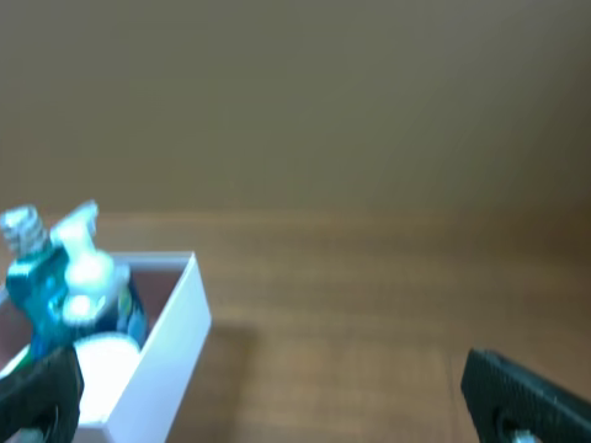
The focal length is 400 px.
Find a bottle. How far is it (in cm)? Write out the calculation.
Location: (102, 308)
Opposite edges: (69, 215), (108, 332)
Span in the image = sqrt((108 - 69)^2 + (332 - 215)^2) = 123 px
True span ≈ 10.7 cm
Distance from the camera = focal length * true span / span in the image = 400 * 10.7 / 123 = 34.8 cm
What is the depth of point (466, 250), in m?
0.524
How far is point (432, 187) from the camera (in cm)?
61.3
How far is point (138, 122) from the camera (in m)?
0.635
